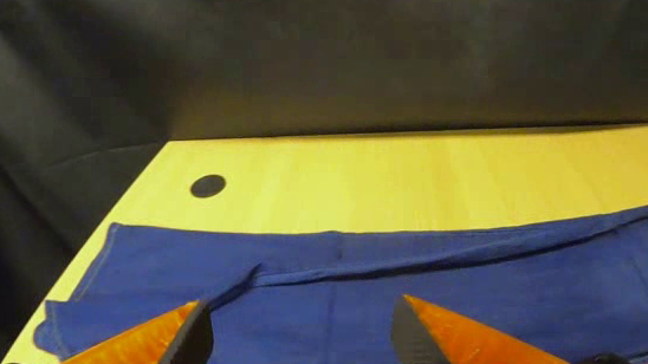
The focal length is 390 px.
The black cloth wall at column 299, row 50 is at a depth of 473 millimetres.
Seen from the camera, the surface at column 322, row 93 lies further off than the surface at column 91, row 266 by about 120 millimetres.
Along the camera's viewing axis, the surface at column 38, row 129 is 577 millimetres out.
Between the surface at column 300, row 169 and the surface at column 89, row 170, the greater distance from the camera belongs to the surface at column 89, row 170.
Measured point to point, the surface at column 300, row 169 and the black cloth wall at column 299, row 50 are 190 millimetres apart.
